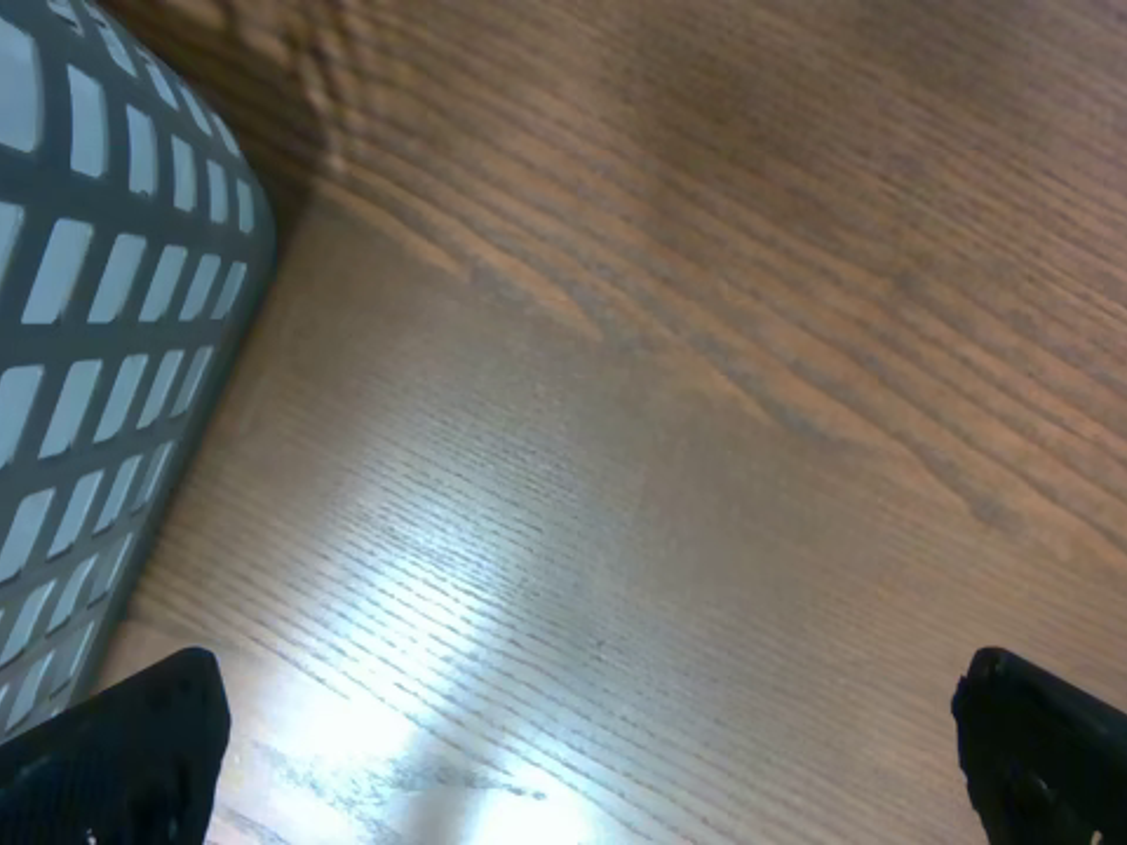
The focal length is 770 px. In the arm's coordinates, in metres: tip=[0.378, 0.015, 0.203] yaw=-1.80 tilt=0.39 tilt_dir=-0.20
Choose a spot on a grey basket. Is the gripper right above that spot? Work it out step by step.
Grey basket: at (52, 226)
Going straight down, the gripper lands at: (586, 471)
Offset right in the image ≈ -0.109 m
Offset up in the image ≈ 0.068 m
Image right, in the arm's axes = (cos(yaw), sin(yaw)) = (cos(-1.80), sin(-1.80)) = (-0.227, -0.974)
Image up, in the arm's axes = (-sin(yaw), cos(yaw)) = (0.974, -0.227)
Move = offset right × image right + offset up × image up = -0.109 × (-0.227, -0.974) + 0.068 × (0.974, -0.227) = (0.091, 0.091) m
Goal = tip + move = (0.378, 0.015) + (0.091, 0.091) = (0.469, 0.106) m
Length of the move = √(0.091² + 0.091²) = 0.129 m
Lined up (within 0.02 m)? 0.129 ≥ 0.02, so no
